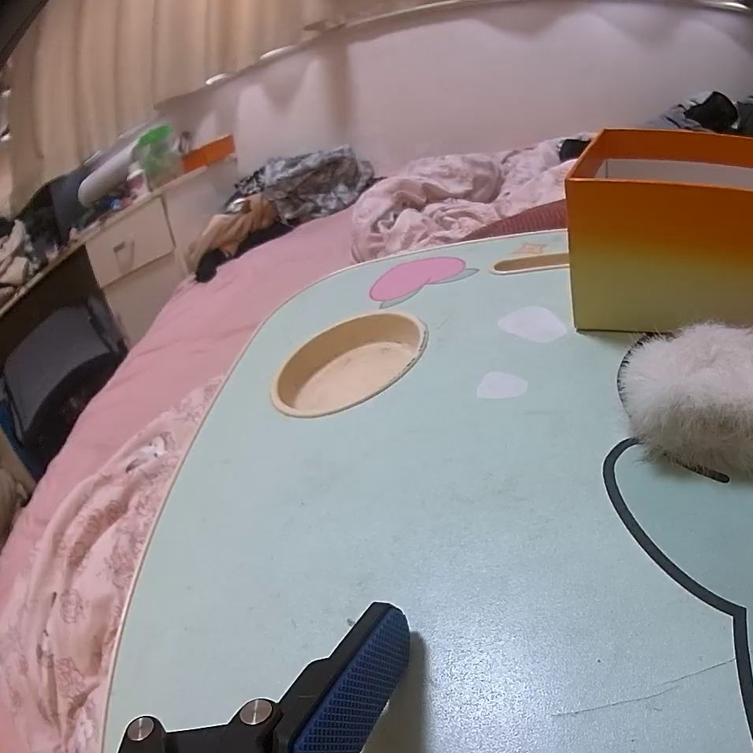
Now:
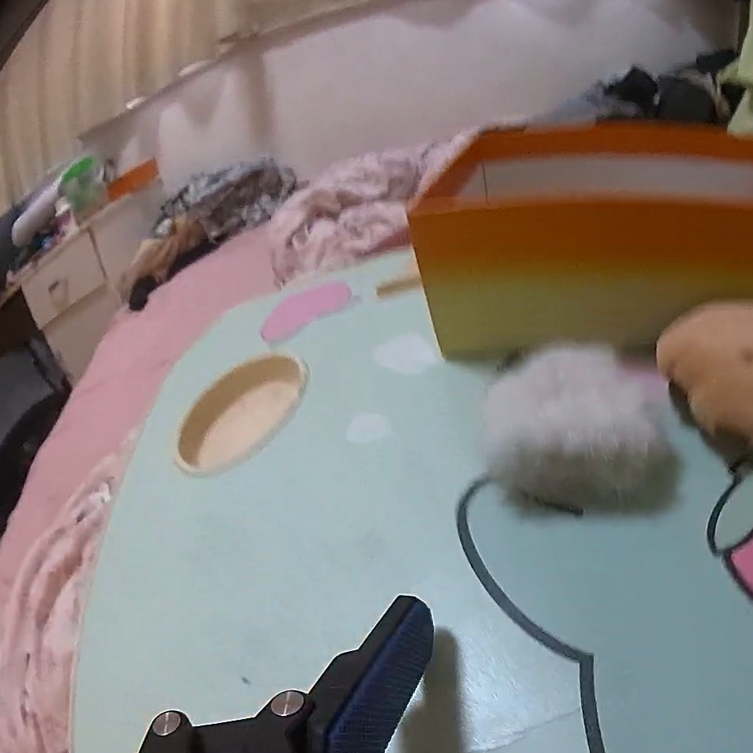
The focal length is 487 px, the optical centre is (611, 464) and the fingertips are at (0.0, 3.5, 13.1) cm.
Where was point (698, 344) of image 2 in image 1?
out of view
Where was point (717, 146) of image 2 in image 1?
out of view
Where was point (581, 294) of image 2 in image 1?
[722, 280]
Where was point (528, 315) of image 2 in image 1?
[665, 295]
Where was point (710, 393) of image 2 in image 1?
out of view
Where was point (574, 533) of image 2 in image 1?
[722, 497]
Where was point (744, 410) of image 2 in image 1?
out of view
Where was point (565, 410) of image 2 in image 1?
[722, 377]
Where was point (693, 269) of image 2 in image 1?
out of view
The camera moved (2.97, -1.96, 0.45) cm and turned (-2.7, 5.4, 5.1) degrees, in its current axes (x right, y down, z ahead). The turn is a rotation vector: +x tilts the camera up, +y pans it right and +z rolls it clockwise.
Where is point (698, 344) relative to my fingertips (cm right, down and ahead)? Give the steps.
In image 1: out of view, so can't triangulate
Depth ≈ 14.8 cm
Right of the camera ≈ 2.7 cm
Down from the camera ≈ -3.8 cm
Offset = (right, down, depth) - fingertips = (2.7, -3.8, 14.8) - (0.0, 3.5, 13.1) = (2.7, -7.3, 1.7) cm
Between the fingers? no
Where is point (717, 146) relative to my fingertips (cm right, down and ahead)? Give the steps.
In image 1: out of view, so can't triangulate
Depth ≈ 22.4 cm
Right of the camera ≈ 5.9 cm
Down from the camera ≈ -17.7 cm
Offset = (right, down, depth) - fingertips = (5.9, -17.7, 22.4) - (0.0, 3.5, 13.1) = (5.9, -21.2, 9.3) cm
Between the fingers? no
